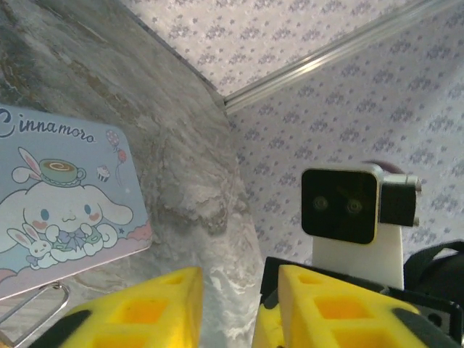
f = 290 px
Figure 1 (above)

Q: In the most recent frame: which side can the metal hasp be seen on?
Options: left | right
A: left
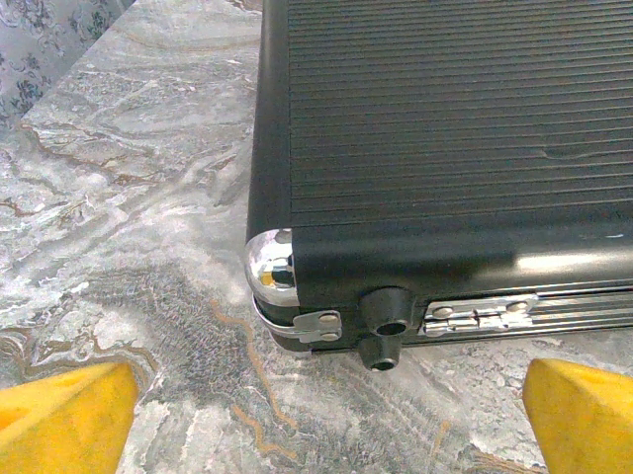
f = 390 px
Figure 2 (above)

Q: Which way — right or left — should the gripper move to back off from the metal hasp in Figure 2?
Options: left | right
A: left
